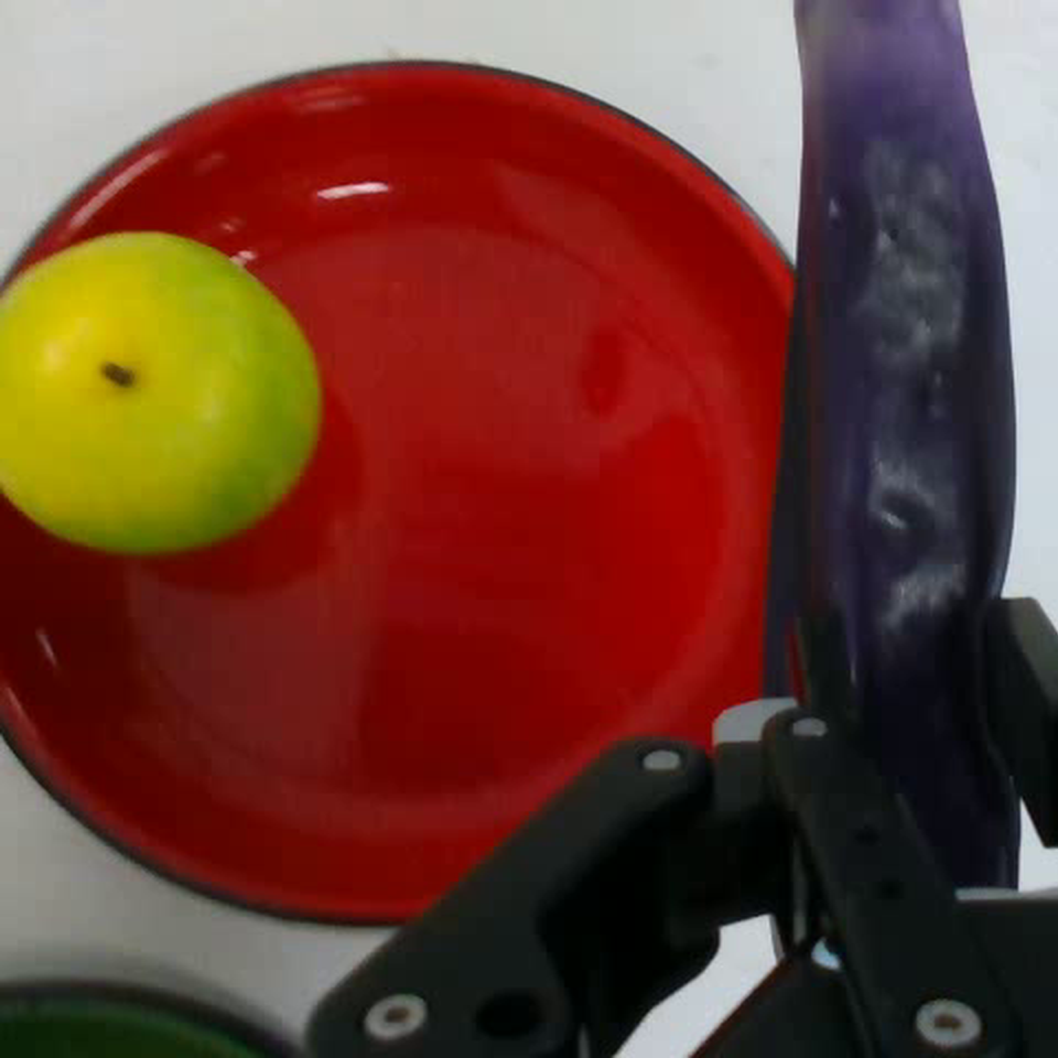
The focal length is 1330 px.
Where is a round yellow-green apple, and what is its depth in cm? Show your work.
Pixel: (153, 395)
Endpoints: (160, 232), (160, 552)
Size in pixels = 552 - 232 = 320 px
Real size ≈ 8.1 cm
Depth = focal length * real size / size in pixels = 1330 * 8.1 / 320 = 33.7 cm
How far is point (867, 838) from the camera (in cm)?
12.0
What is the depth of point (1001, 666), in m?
0.182
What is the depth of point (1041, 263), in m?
0.435
